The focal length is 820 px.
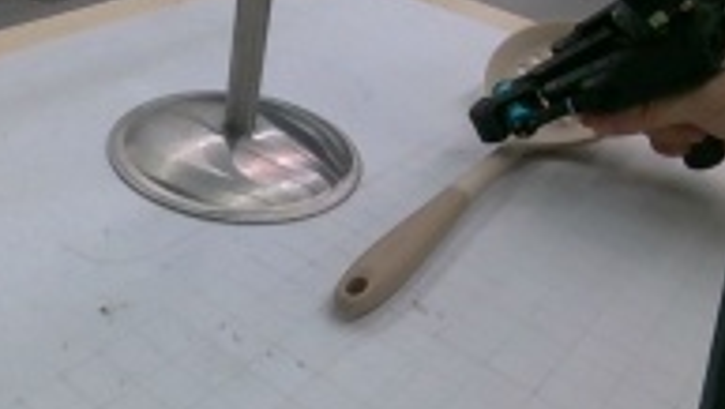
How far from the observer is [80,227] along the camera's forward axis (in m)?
0.40

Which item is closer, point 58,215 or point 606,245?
point 58,215

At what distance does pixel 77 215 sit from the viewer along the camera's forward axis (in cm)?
40.0

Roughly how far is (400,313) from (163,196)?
13.9cm

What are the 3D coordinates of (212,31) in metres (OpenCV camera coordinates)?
(-0.118, -0.135, 0.629)

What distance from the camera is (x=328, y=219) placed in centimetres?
44.2

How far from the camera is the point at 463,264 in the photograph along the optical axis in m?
0.43

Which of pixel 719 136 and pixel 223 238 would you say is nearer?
pixel 223 238

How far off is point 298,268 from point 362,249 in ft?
0.13

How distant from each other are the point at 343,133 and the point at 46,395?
10.55 inches

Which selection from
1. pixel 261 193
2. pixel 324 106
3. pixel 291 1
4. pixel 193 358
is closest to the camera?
pixel 193 358

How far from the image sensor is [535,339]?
39.2cm

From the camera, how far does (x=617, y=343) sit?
1.323ft

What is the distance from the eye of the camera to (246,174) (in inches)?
17.90

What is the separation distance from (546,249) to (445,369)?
0.407 ft

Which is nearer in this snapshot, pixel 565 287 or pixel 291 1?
pixel 565 287

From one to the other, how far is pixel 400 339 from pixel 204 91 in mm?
239

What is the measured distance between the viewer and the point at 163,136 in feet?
1.55

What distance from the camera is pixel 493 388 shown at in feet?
1.18

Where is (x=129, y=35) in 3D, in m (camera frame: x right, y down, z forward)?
(-0.175, -0.127, 0.595)

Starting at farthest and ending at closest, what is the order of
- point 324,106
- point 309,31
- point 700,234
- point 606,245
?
point 309,31, point 324,106, point 700,234, point 606,245

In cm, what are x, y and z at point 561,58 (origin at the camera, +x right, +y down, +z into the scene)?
(11.3, -8.5, 50.0)
